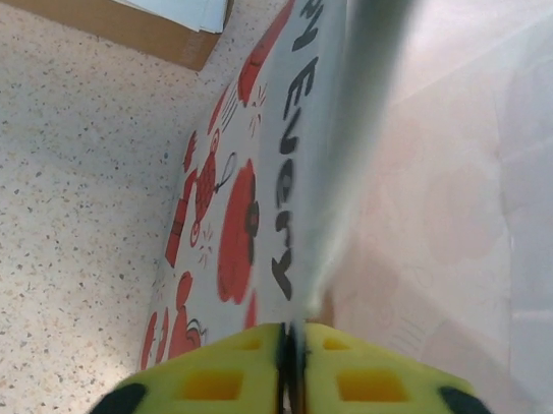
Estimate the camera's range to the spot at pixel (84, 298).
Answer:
The depth is 29.1 centimeters.
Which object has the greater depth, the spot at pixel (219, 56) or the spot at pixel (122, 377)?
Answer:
The spot at pixel (219, 56), I'd say.
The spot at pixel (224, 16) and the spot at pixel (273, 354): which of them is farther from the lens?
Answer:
I think the spot at pixel (224, 16).
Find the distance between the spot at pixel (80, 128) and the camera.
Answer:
Depth: 31.3 centimeters.
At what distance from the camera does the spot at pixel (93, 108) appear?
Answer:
Depth: 32.0 centimeters.
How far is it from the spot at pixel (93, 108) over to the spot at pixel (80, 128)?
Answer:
About 2.0 centimeters, straight-line.
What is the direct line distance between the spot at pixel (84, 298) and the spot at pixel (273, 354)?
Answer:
Best guess: 26.2 centimeters.
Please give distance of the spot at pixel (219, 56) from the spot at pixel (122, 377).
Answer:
I'd say 29.1 centimeters.
